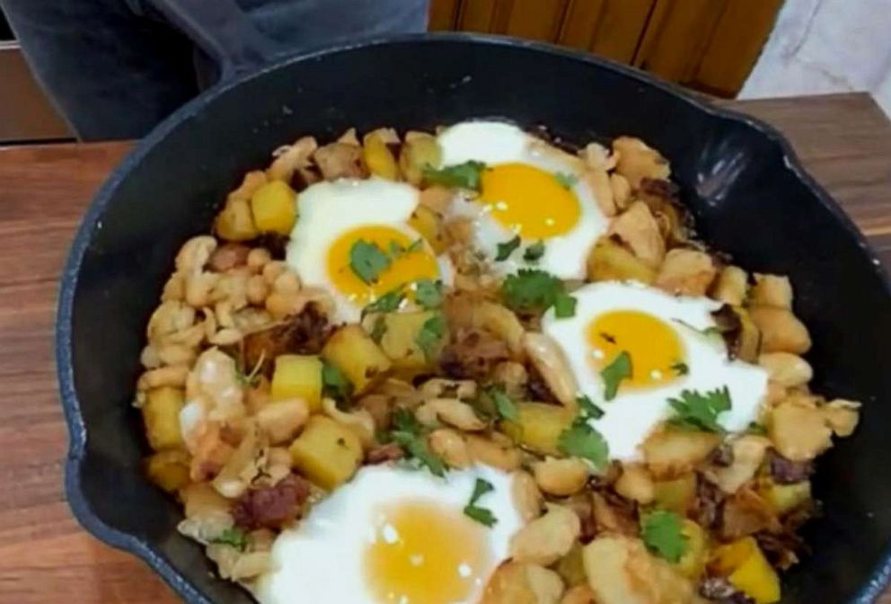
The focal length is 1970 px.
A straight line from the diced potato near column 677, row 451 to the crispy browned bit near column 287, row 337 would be 14.5 centimetres long.
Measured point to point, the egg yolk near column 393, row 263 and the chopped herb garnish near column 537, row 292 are 5.5 centimetres apart.
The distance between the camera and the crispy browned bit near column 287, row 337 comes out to 69.8 centimetres.
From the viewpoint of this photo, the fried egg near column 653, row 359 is 72.9 centimetres away.
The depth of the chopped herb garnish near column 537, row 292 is 73.5 centimetres.
